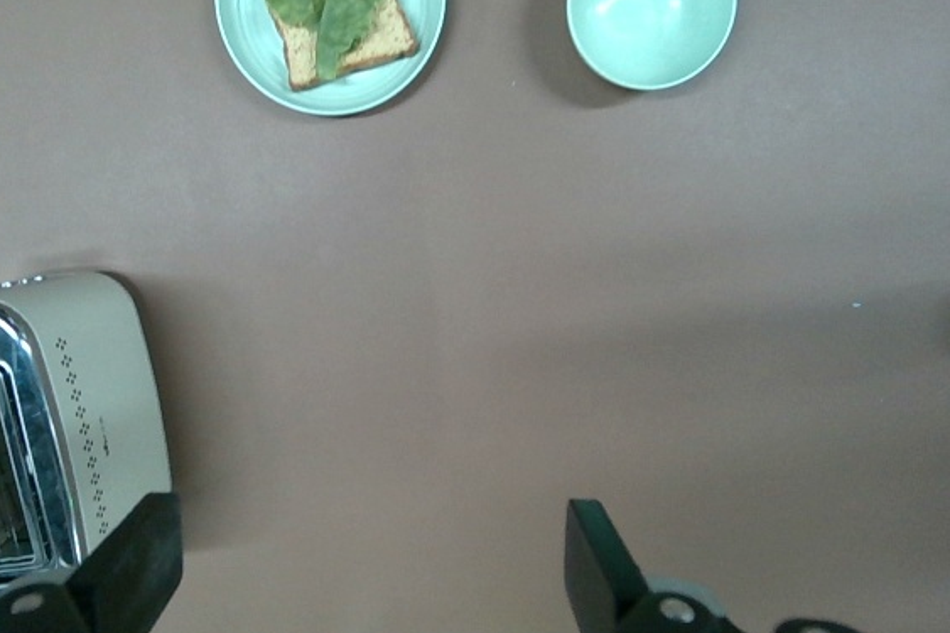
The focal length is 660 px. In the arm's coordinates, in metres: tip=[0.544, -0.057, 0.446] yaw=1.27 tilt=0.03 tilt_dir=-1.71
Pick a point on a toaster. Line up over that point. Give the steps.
Toaster: at (29, 377)
Spot straight below the gripper: (420, 308)
Error right in the picture ≈ -0.270 m
Error up in the picture ≈ -0.022 m
Picture right, in the arm's axes = (cos(yaw), sin(yaw)) = (cos(1.27), sin(1.27)) = (0.296, 0.955)
Picture up, in the arm's axes = (-sin(yaw), cos(yaw)) = (-0.955, 0.296)
Move = error right × picture right + error up × picture up = -0.270 × (0.296, 0.955) + (-0.022) × (-0.955, 0.296) = (-0.059, -0.264) m
Goal = tip + move = (0.544, -0.057) + (-0.059, -0.264) = (0.485, -0.321) m
Distance to move = √((-0.059)² + (-0.264)²) = 0.271 m
Already lined up (within 0.02 m)? 0.271 ≥ 0.02, so no
